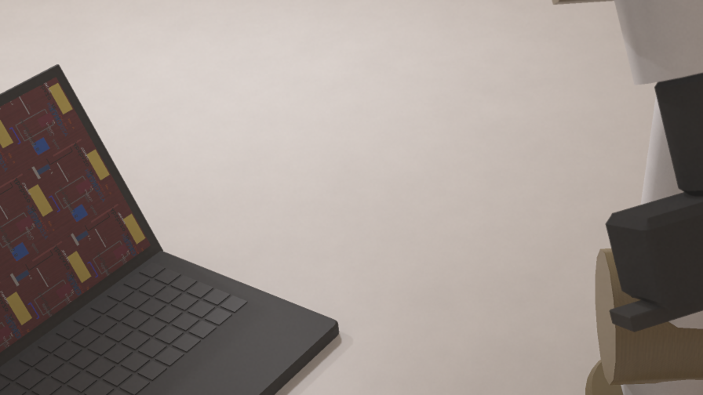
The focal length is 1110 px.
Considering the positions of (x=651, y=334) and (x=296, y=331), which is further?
(x=296, y=331)

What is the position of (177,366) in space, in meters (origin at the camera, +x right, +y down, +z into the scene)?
(-0.134, 0.130, 0.855)

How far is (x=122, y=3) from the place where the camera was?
1.53 meters

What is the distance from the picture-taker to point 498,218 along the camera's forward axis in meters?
1.01

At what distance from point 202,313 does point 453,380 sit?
0.22 meters

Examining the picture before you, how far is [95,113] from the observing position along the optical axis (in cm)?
125.7

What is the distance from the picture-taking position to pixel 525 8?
4.591 feet

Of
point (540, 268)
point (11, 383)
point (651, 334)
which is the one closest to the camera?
point (651, 334)

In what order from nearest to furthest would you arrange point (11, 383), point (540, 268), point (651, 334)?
point (651, 334), point (11, 383), point (540, 268)

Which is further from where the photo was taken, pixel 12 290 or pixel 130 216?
pixel 130 216

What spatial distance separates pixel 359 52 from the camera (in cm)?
133.1

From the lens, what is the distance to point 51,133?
93.3cm

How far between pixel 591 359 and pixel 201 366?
29.7cm

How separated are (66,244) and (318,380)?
0.25 metres

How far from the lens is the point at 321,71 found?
1.30m

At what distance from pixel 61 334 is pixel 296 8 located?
689mm

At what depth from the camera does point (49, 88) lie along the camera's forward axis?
0.94m

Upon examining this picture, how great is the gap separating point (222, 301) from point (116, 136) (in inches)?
14.02

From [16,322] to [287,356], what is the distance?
22.3 centimetres

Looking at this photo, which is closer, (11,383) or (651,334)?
(651,334)

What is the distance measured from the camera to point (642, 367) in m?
0.69

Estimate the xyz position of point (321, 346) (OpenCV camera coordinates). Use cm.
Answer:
(-2.4, 11.7, 86.9)

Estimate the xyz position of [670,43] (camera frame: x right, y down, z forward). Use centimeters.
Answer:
(11.2, -5.4, 39.0)
